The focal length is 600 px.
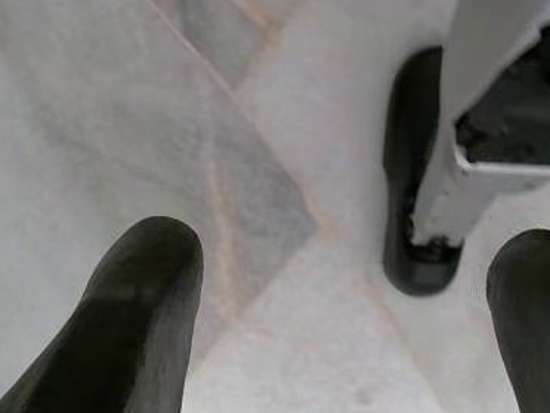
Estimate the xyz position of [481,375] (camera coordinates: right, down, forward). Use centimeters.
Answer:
(18.1, 14.9, 51.8)

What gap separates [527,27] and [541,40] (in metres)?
0.014

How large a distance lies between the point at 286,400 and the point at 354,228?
0.165 meters

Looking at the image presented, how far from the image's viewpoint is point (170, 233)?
3.94 inches

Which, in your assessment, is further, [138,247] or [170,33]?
[170,33]

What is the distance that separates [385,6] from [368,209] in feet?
0.541

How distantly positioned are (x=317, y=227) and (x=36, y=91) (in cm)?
26.3

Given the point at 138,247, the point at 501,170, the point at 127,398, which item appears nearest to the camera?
the point at 127,398

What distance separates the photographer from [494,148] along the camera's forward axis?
302mm

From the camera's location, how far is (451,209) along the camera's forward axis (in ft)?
1.266

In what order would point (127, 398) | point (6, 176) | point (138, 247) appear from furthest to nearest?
1. point (6, 176)
2. point (138, 247)
3. point (127, 398)

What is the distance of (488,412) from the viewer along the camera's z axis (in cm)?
52.0

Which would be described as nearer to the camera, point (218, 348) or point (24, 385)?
point (24, 385)

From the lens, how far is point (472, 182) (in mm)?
331

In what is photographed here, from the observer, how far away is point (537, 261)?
9.2 cm

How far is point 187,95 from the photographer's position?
1.689ft

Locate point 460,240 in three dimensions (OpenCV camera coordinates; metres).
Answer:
(0.143, 0.027, 0.460)

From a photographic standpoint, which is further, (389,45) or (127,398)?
(389,45)

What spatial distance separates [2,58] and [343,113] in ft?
0.947

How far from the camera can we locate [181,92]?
0.515 metres

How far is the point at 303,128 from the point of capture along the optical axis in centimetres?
51.0

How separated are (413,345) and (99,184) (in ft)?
0.999

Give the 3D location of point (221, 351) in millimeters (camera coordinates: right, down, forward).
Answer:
(-47, 128, 531)
